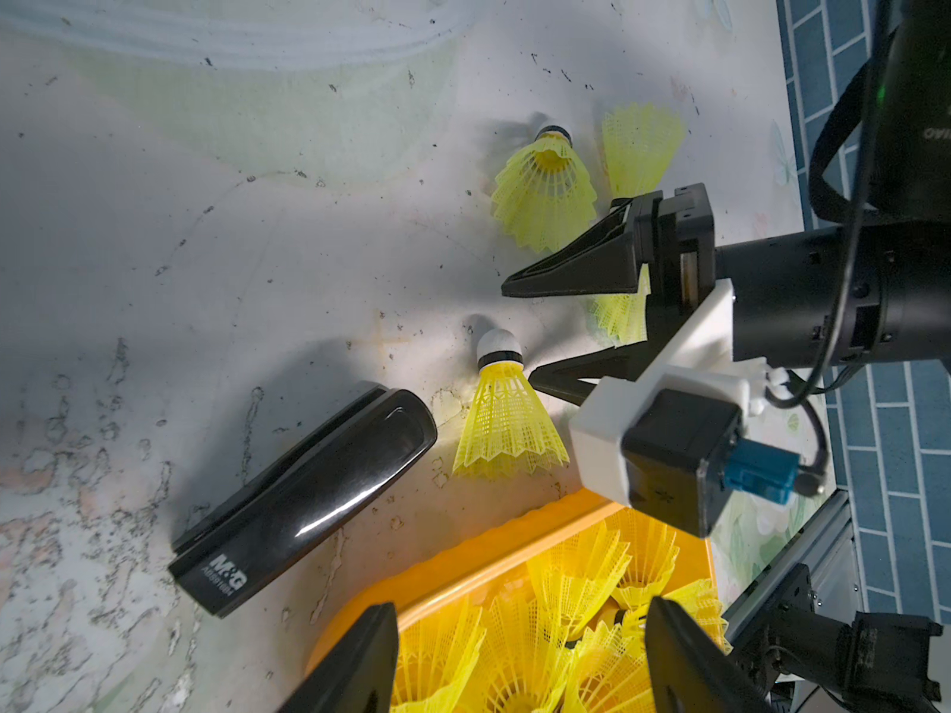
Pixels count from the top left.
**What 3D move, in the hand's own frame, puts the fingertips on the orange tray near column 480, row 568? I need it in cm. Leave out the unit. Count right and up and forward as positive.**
(-1.7, -5.1, 5.2)

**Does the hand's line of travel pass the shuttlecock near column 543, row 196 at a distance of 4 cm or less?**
No

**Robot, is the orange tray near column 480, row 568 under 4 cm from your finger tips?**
No

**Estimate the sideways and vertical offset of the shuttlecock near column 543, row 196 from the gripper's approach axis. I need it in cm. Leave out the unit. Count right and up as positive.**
(1.4, 7.0)

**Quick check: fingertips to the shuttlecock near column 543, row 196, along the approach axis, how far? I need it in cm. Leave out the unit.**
22.2

